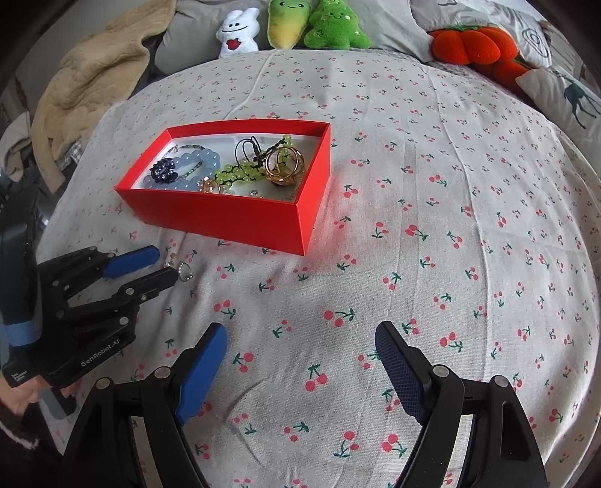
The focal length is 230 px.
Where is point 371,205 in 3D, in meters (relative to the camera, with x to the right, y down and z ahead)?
(0.057, -0.048, 0.180)

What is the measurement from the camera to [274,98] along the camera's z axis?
275 mm

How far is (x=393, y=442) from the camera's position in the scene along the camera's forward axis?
97 mm

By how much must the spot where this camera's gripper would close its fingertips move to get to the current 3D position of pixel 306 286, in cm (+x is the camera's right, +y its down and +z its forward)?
(0.2, -2.2, 2.2)

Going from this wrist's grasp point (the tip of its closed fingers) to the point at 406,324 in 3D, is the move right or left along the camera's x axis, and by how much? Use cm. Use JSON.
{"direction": "right", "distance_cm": 6.5}

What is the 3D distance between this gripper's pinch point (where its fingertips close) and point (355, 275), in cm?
5.0

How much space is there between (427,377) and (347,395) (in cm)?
6.6

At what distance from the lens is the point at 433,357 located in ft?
0.395

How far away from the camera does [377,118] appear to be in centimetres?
23.8

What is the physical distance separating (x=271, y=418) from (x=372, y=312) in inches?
3.50

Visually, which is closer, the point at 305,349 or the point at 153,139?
the point at 305,349

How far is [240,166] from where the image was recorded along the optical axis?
0.519ft

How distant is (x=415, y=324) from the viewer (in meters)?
0.131

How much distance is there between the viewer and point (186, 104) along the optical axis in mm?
311

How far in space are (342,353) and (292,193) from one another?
0.107 metres

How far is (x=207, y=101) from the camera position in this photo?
0.303 m

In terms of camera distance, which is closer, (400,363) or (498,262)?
(400,363)

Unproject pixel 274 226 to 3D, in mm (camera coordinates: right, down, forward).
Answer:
(-17, -24, 142)

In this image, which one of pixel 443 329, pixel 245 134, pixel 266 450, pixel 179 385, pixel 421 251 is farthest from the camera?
pixel 245 134

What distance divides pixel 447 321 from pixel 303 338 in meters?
0.097

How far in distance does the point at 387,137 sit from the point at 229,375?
259 mm

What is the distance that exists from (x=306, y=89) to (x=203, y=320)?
33.0 cm

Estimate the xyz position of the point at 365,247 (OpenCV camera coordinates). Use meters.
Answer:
(0.045, -0.012, 0.160)

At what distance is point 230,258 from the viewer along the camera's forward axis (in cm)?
16.8

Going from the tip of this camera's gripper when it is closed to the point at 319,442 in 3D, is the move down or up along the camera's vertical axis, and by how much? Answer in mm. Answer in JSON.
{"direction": "down", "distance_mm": 62}

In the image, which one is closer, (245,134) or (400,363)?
(400,363)

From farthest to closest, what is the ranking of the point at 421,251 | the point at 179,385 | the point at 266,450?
the point at 421,251
the point at 266,450
the point at 179,385
